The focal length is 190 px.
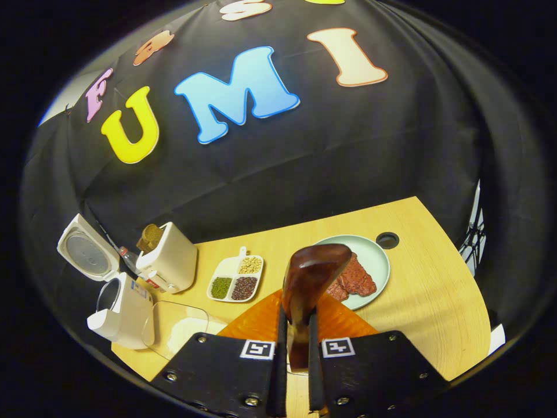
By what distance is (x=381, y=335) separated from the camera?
0.057 metres

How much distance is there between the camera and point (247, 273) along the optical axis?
0.432 m

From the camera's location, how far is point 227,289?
40.8 centimetres

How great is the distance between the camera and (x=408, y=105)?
0.366m

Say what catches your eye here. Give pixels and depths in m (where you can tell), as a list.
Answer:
- plate [372, 255]: 0.324 m
- clear container [178, 328]
- cooker [120, 310]
- tabletop [438, 290]: 0.203 m
- divided dish [236, 278]: 0.429 m

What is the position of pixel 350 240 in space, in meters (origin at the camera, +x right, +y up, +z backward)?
(0.156, -0.077, -0.379)

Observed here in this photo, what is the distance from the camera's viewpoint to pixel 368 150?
479 millimetres

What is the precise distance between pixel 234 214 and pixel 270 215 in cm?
13.4

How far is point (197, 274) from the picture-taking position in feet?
1.685

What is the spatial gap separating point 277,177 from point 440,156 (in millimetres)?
536

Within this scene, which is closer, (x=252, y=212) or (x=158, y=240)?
(x=158, y=240)

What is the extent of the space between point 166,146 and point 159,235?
0.349m

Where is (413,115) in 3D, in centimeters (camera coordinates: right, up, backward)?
(39.5, 32.7, -37.6)

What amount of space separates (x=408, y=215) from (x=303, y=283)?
0.441 m

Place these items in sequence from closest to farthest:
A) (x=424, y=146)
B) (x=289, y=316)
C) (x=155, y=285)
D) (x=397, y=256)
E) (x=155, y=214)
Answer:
(x=289, y=316)
(x=397, y=256)
(x=424, y=146)
(x=155, y=285)
(x=155, y=214)

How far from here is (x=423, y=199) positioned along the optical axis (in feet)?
1.578

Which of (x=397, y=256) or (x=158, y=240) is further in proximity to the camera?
(x=158, y=240)

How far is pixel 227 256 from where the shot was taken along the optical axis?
535mm
